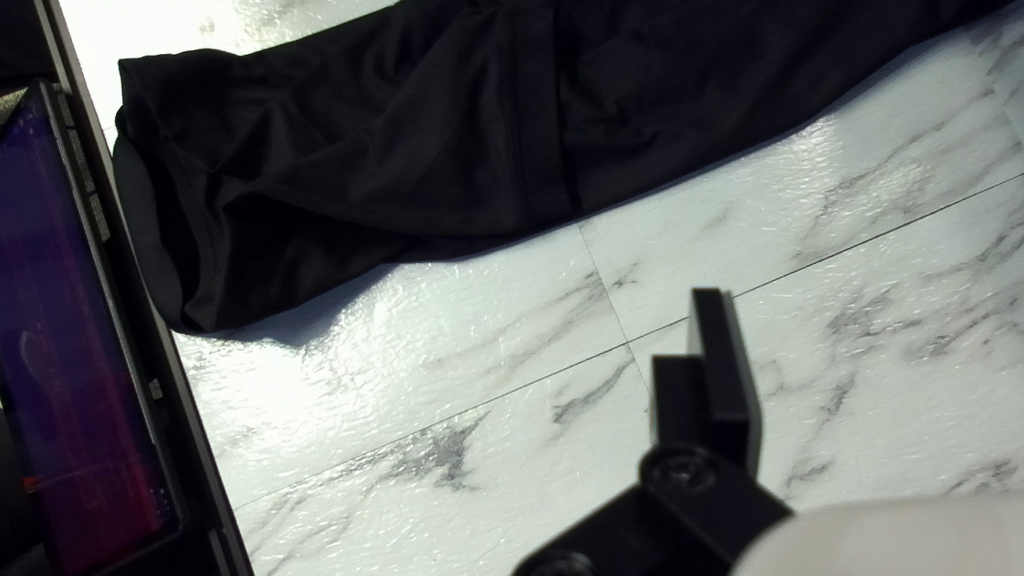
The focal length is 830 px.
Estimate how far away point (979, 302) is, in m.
0.564
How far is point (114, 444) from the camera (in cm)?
61.0
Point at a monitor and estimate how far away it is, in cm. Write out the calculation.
Pixel: (65, 337)
Opposite edges: (0, 134), (120, 562)
Size in pixels = sqrt((120 - 0)**2 + (562 - 134)**2) = 445 px
Physical size ~ 35.6 cm
Distance = focal length * physical size / size in pixels = 830 * 35.6 / 445 = 66.4 cm
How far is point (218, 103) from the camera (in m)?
0.584
